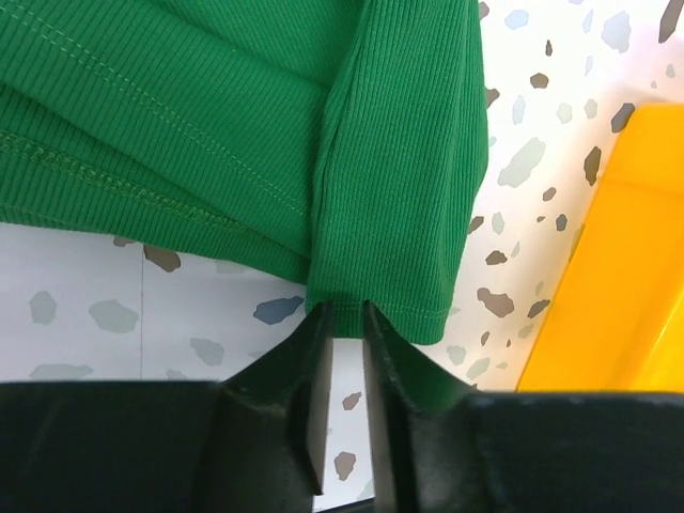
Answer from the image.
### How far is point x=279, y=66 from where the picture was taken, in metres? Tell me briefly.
The z-distance from the camera to point x=279, y=66 is 0.121 m.

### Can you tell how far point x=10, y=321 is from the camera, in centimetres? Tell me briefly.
Seen from the camera, point x=10, y=321 lies at a depth of 12.8 cm.

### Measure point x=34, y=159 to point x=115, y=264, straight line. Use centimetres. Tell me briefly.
The actual distance between point x=34, y=159 and point x=115, y=264 is close to 4.2 cm.

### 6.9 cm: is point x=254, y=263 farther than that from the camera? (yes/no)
yes

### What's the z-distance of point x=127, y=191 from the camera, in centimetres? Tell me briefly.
From where the picture was taken, point x=127, y=191 is about 11.5 cm away.

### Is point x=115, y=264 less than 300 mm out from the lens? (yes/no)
yes

